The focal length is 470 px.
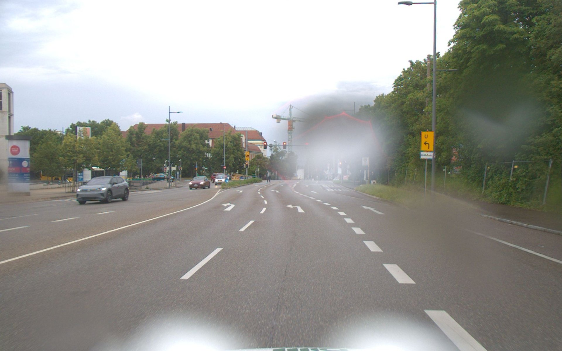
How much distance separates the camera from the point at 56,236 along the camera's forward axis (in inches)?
463

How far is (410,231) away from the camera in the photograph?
1384 cm

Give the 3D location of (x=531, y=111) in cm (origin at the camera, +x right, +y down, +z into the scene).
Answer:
(1237, -293, 2380)

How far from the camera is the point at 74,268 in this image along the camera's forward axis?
7731mm

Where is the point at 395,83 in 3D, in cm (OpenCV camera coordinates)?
(1164, -896, 4986)

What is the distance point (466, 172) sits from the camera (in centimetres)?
2956

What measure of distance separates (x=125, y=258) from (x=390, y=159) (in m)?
46.4

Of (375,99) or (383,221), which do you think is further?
(375,99)

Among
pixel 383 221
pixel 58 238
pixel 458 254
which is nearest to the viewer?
pixel 458 254

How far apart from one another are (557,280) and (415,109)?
140 ft

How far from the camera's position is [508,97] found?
24184 mm

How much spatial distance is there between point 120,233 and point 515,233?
34.7 ft

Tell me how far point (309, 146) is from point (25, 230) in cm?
6202

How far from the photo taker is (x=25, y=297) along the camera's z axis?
5913 mm

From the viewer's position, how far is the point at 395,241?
1154 centimetres

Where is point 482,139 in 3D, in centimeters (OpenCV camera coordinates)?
(1068, -171, 2564)

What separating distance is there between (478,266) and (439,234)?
4743mm

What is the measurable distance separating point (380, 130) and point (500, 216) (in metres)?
38.3

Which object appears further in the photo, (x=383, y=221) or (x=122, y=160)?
(x=122, y=160)

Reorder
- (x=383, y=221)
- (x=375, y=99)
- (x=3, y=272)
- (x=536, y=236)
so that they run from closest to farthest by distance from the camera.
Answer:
(x=3, y=272), (x=536, y=236), (x=383, y=221), (x=375, y=99)

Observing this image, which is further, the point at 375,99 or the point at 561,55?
the point at 375,99

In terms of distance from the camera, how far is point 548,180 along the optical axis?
19.8m

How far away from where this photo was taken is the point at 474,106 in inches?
1030
